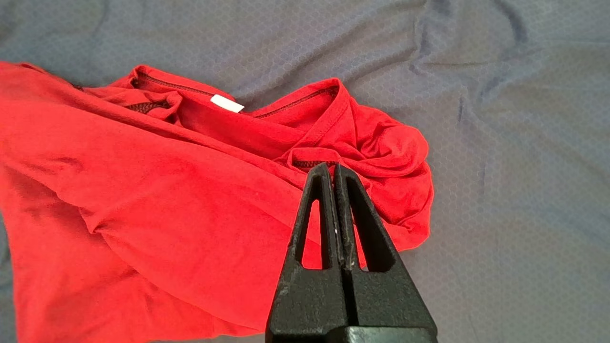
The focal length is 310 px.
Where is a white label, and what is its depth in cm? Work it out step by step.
Position in the image: (227, 103)
Endpoints: (211, 97), (240, 110)
Apparent size = √((240 − 211)² + (110 − 97)²) = 32 px
Real size ≈ 3.0 cm
Depth = focal length × real size / apparent size = 310 × 3.0 / 32 = 29.1 cm
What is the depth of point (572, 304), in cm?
31.4
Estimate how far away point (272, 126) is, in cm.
29.6
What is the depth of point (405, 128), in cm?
29.4
